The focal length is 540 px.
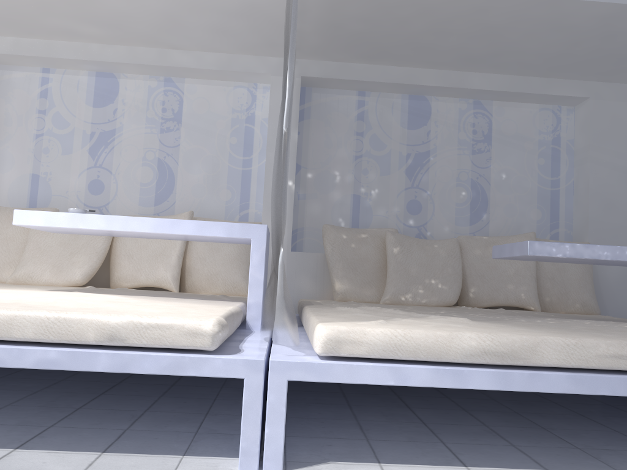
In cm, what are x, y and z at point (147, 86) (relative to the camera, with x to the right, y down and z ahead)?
(-116, -104, 379)

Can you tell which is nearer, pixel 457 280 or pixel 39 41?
pixel 457 280

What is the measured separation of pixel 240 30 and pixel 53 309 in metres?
2.27

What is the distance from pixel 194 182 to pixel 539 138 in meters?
2.48

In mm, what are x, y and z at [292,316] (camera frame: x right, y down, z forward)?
(-61, 240, 1606)

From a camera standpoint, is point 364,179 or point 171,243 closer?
point 171,243

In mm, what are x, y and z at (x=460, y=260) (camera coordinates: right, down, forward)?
(932, 162, 3453)

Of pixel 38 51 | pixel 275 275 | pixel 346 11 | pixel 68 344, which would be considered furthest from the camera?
pixel 38 51

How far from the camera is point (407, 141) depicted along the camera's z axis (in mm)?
3858

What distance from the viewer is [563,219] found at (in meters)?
3.88

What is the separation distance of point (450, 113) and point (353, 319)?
2513 millimetres

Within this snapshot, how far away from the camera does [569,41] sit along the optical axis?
3.18 m

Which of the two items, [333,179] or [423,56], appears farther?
[333,179]

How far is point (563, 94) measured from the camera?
12.3 ft

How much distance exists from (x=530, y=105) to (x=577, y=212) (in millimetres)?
834

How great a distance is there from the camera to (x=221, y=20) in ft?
10.4

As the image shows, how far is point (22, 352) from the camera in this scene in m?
1.46

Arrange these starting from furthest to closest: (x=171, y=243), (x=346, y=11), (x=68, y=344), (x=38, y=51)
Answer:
(x=38, y=51), (x=171, y=243), (x=346, y=11), (x=68, y=344)

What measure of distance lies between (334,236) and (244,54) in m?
1.36

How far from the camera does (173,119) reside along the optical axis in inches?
149

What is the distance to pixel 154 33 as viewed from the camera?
3.39 metres

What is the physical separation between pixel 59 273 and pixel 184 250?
2.37ft

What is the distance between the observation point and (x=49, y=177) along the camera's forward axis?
3.70 metres
